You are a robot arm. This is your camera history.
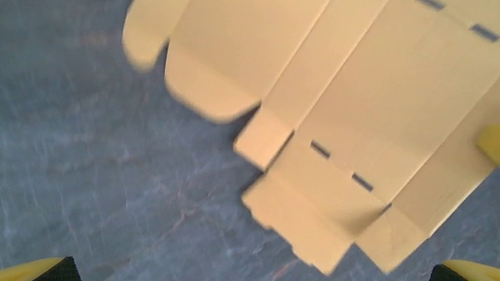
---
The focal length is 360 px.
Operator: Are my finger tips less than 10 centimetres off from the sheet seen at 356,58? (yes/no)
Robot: No
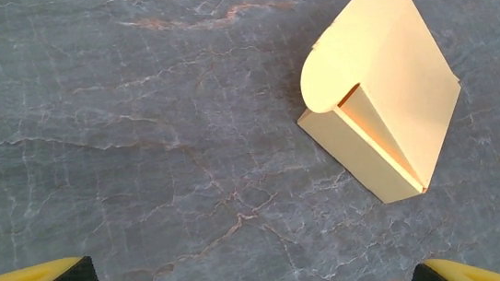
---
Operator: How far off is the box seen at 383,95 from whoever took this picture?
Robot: 25.9 centimetres
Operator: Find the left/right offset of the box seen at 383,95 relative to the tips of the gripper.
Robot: 9.2 centimetres to the right
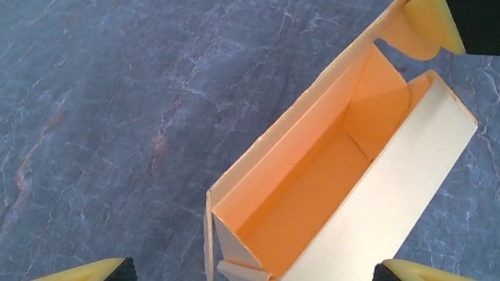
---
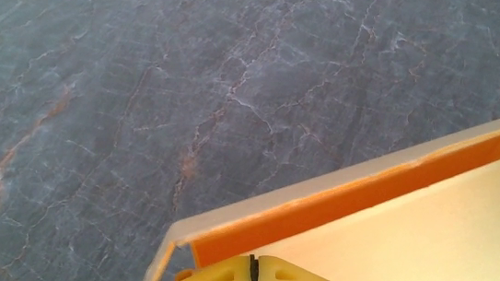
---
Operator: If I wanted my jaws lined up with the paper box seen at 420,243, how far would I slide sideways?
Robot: 5.5 centimetres to the right
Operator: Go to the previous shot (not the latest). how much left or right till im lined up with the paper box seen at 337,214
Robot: 3.7 centimetres to the right
